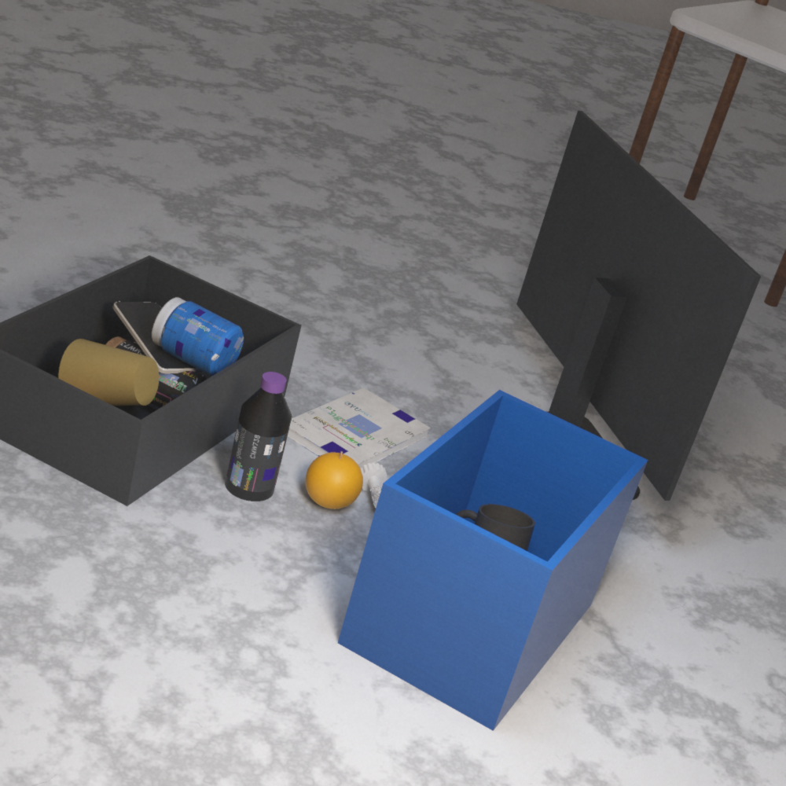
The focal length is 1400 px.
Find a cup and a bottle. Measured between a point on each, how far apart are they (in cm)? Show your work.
Cup: at (110, 373), depth ~ 179.2 cm
Bottle: at (259, 441), depth ~ 172.9 cm
Gap across the image ~ 21.4 cm
Depth gap = 179.2 - 172.9 = 6.3 cm
Straight-line distance = sqrt(gap across the image**2 + depth gap**2) = sqrt(21.4**2 + 6.3**2) = 22.3 cm
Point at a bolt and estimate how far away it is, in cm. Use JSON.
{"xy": [373, 479], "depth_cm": 183.6}
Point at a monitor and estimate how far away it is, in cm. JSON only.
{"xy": [633, 303], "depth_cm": 189.5}
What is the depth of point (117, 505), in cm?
169.9
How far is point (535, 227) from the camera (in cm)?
284.9
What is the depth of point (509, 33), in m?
4.198
